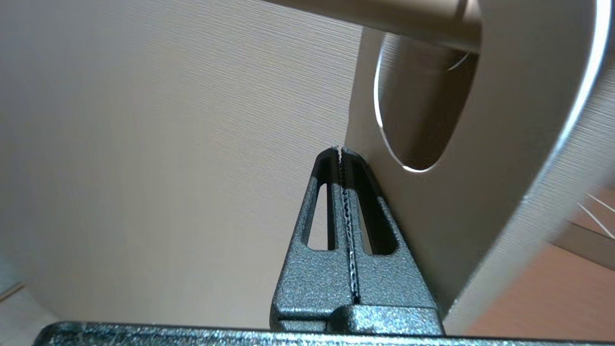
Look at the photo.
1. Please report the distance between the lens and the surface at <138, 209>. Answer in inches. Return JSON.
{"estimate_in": 12.4}
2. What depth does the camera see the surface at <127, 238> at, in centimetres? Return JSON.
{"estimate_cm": 36.8}
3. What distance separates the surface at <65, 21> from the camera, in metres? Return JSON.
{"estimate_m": 0.219}
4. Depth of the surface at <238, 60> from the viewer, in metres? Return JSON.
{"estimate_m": 0.195}
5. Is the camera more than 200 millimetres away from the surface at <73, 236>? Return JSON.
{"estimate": true}
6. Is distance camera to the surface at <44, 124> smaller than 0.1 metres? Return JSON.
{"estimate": false}
